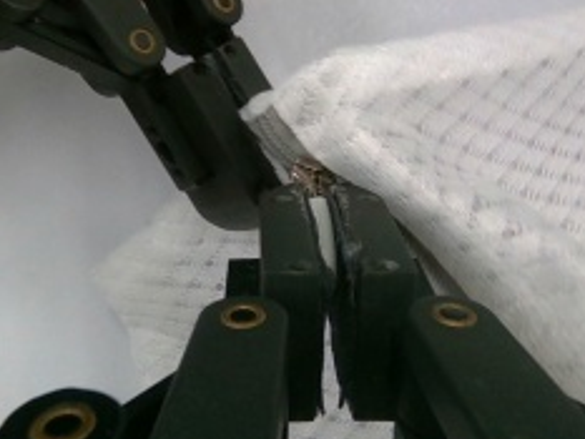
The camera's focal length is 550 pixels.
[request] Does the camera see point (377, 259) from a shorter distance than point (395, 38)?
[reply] yes
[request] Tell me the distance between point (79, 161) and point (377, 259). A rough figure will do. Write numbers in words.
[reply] fifteen centimetres
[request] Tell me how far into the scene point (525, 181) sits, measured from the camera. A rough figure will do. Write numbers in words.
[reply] fifteen centimetres
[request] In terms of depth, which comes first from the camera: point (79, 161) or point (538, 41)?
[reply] point (538, 41)
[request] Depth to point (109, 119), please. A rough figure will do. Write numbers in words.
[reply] twenty-one centimetres
